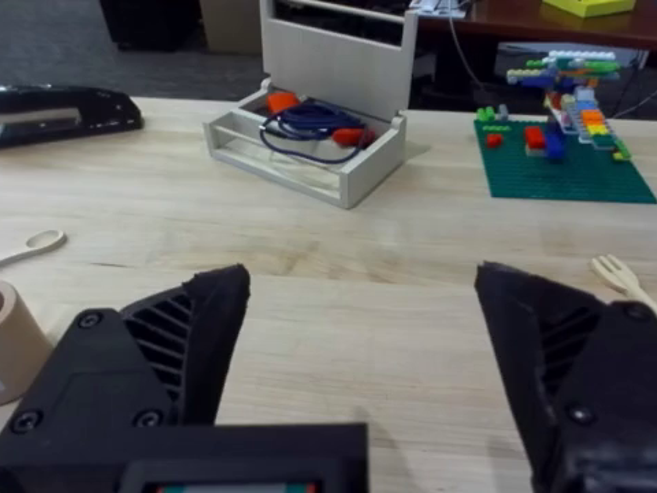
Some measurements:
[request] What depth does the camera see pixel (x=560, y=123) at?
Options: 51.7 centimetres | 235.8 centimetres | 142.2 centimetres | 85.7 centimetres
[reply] 51.7 centimetres
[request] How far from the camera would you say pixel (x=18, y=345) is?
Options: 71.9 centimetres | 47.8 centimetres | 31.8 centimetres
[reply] 31.8 centimetres
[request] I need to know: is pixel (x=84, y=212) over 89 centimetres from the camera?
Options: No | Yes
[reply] No
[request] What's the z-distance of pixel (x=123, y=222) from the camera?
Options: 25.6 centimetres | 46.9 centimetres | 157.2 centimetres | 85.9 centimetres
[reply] 46.9 centimetres
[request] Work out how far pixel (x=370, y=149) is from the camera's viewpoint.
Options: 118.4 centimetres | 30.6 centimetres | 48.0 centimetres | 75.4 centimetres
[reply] 48.0 centimetres
